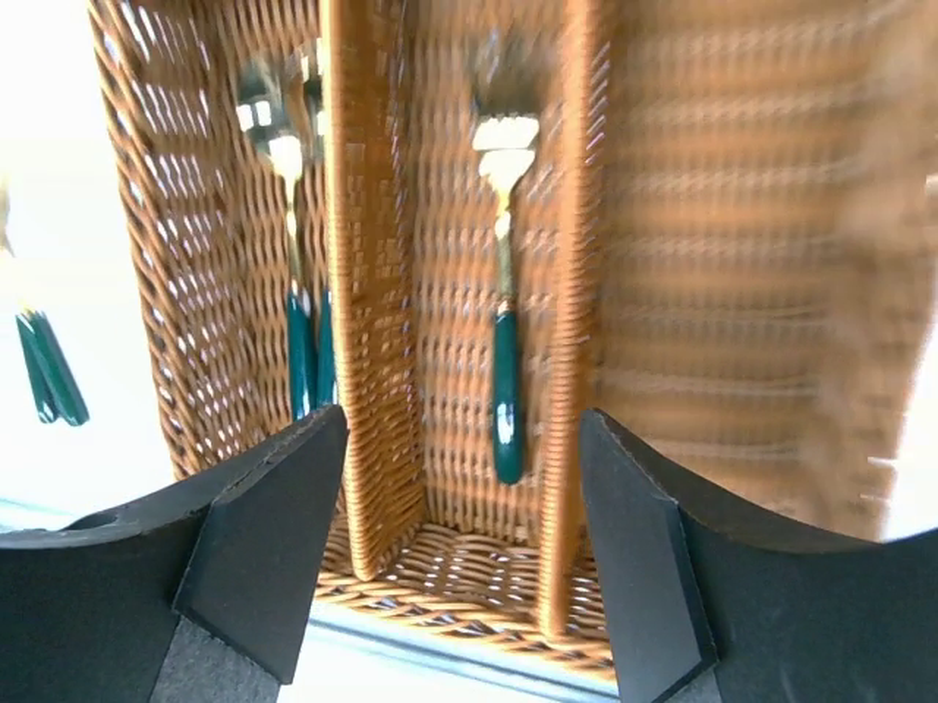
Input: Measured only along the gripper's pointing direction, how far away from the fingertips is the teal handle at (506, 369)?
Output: 76 mm.
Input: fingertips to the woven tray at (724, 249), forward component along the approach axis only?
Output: 88 mm.
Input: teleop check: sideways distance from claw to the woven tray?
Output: Right: 97 mm.
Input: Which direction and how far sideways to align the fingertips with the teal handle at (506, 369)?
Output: Right: 16 mm.
